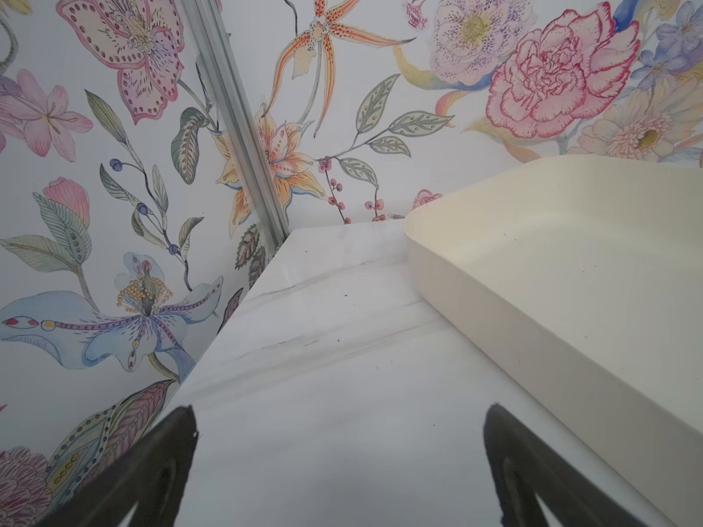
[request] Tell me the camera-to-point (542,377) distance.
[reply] about 0.197 meters
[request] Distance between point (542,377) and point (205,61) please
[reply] about 0.527 meters
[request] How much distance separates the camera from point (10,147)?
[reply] about 0.219 meters
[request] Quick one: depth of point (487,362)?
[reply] about 0.249 meters
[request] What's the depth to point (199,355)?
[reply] about 0.392 meters
